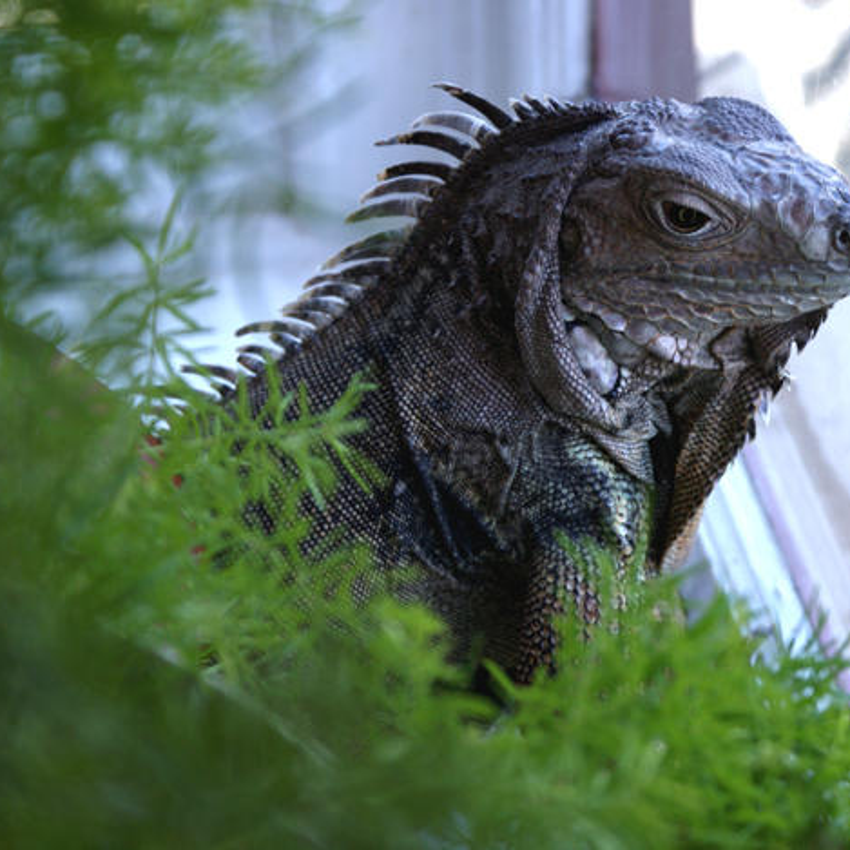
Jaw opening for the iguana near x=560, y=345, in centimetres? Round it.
12 cm
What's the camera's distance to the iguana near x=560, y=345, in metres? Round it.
0.32 m
